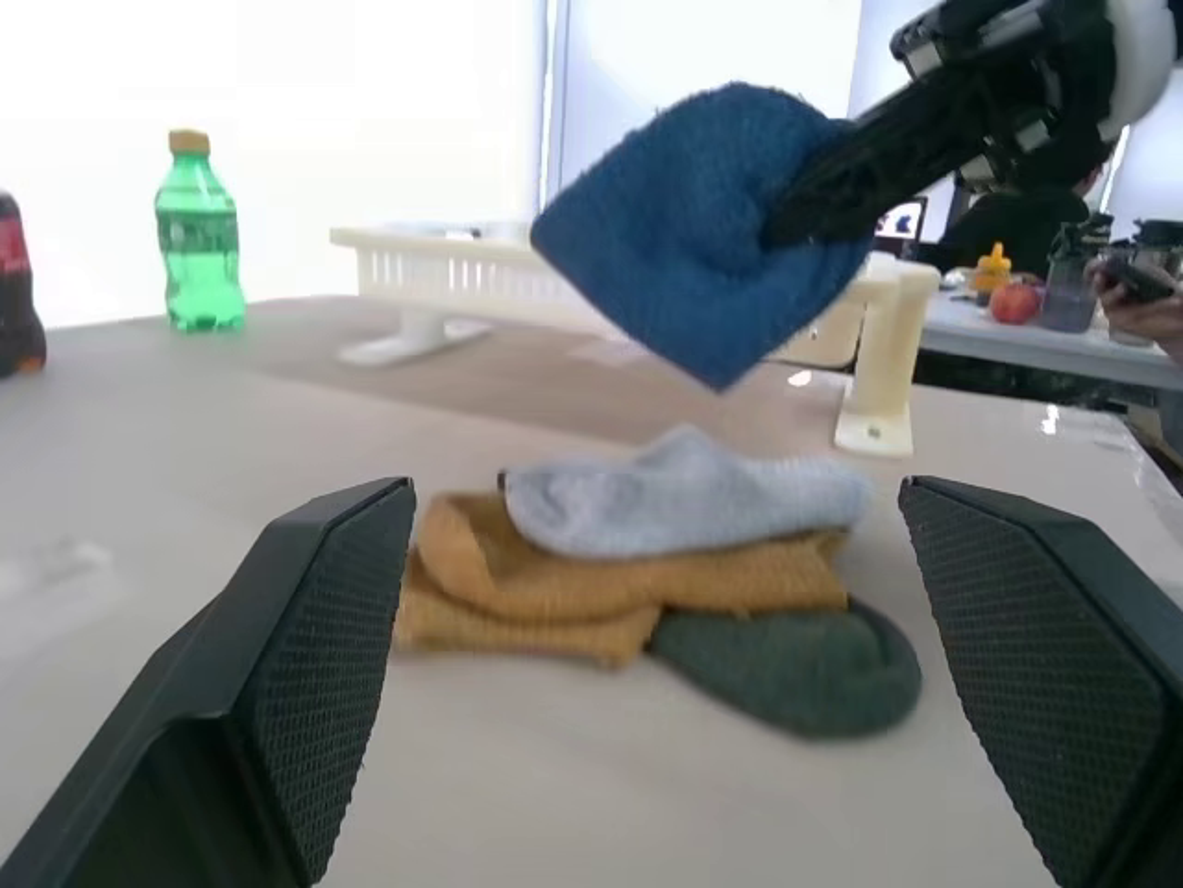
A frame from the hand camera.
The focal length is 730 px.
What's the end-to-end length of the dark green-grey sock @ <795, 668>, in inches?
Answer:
2.9 in
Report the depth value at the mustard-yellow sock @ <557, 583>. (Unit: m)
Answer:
0.242 m
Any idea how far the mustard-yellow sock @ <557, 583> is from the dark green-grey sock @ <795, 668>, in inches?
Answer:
3.1 in
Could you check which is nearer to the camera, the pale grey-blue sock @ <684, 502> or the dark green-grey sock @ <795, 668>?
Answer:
The dark green-grey sock
